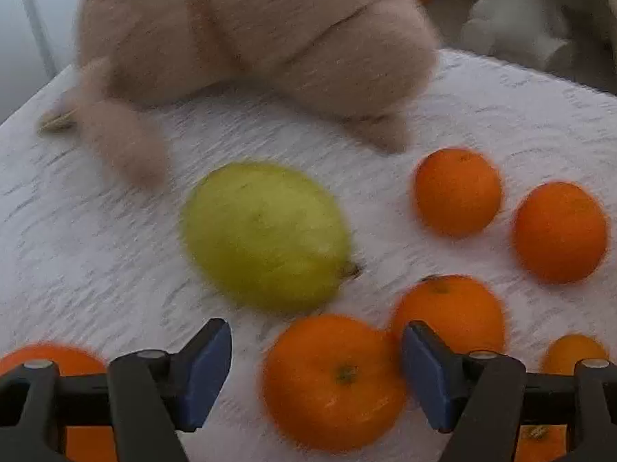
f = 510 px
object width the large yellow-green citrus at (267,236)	6.8 centimetres
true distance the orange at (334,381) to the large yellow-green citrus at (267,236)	5.5 centimetres
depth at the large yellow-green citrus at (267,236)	17.7 centimetres
